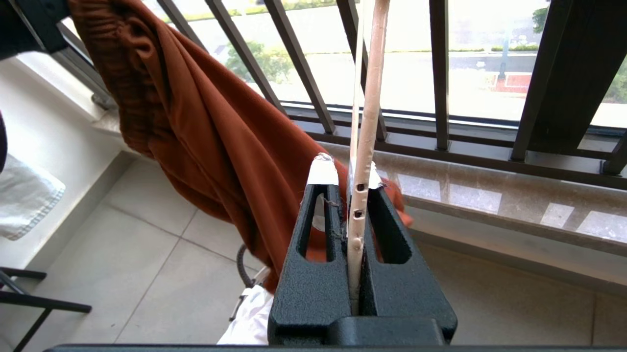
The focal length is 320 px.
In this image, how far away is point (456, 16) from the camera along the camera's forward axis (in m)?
0.436

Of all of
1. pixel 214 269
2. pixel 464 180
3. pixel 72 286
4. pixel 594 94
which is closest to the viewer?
pixel 594 94

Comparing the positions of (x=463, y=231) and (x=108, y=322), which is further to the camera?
(x=108, y=322)

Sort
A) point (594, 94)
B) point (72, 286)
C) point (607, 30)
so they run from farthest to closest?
point (72, 286) > point (594, 94) > point (607, 30)

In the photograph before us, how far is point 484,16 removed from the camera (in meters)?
0.429

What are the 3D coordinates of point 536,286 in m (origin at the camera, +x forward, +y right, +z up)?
(0.709, 0.495, -0.251)

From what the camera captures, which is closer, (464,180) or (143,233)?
(464,180)

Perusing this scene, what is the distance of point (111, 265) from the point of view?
1226 millimetres

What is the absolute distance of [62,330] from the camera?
114.0 centimetres

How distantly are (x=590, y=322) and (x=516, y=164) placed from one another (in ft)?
1.330

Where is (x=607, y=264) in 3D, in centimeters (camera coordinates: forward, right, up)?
(57.7, 53.3, -16.4)

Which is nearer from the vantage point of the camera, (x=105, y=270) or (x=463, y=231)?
(x=463, y=231)

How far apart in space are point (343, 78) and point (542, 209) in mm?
429

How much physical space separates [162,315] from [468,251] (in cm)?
94.4

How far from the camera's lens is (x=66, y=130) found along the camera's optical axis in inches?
50.76

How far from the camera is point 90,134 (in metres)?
1.364

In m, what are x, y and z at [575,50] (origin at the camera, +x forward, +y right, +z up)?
(0.388, 0.318, 0.154)

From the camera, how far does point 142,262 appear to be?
117.2 cm

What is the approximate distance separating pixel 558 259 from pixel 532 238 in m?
0.074

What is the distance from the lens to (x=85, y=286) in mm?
1215

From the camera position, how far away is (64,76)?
117.1 cm

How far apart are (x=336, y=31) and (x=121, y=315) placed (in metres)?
1.153

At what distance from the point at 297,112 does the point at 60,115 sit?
1085 millimetres
